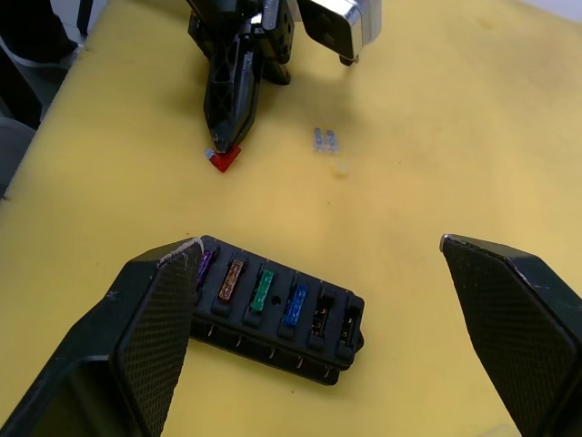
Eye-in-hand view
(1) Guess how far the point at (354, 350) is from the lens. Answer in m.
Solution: 0.174 m
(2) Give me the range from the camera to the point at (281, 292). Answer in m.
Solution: 0.178 m
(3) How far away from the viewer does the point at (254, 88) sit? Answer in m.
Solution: 0.221 m
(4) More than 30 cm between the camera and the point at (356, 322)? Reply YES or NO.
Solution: NO
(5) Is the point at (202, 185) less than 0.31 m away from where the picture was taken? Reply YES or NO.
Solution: YES
